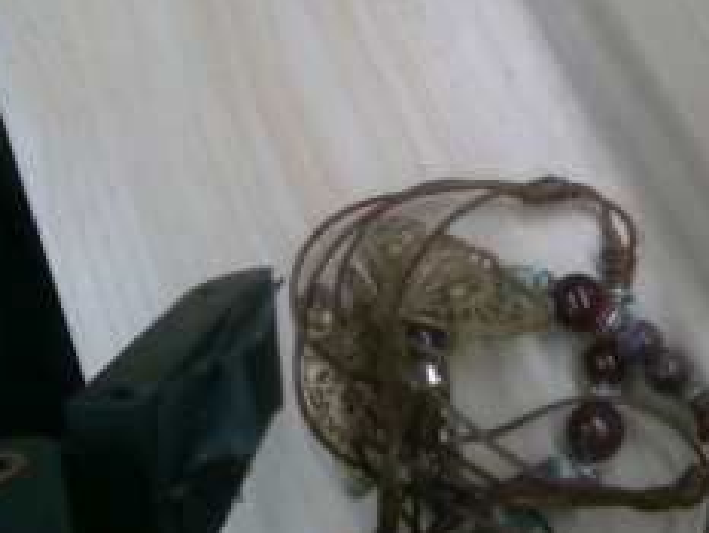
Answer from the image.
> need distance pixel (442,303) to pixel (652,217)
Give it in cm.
4.4 cm.
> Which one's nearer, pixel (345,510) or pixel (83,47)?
Pixel (345,510).
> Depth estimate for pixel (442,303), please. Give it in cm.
11.6 cm.
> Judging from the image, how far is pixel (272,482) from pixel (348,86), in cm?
7.8 cm.
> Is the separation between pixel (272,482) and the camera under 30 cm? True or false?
True.
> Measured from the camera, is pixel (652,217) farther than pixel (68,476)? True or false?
True.
